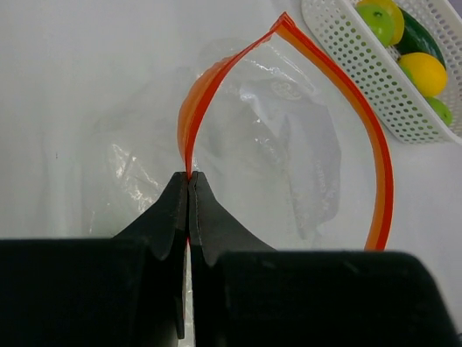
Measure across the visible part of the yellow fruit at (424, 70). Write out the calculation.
Real span ≈ 7.6 cm
Edges: (412, 53), (440, 91)
Span in the image = √((440 - 412)² + (91 - 53)²) = 47 px
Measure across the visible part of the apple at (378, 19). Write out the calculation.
Real span ≈ 6.0 cm
Edges: (367, 4), (392, 38)
Span in the image = √((392 - 367)² + (38 - 4)²) = 42 px
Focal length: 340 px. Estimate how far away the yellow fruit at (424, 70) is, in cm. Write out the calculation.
Depth = focal length · real span / span in the image = 340 · 7.6 / 47 = 55.0 cm
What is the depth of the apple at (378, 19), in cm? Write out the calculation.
Depth = focal length · real span / span in the image = 340 · 6.0 / 42 = 48.6 cm
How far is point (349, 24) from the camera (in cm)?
45.9
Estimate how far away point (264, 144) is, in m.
0.431
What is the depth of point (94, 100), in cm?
35.1
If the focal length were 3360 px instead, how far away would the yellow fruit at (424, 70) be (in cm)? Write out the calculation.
Depth = focal length · real span / span in the image = 3360 · 7.6 / 47 = 543.3 cm
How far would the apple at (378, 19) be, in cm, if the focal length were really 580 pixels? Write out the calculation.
Depth = focal length · real span / span in the image = 580 · 6.0 / 42 = 82.9 cm
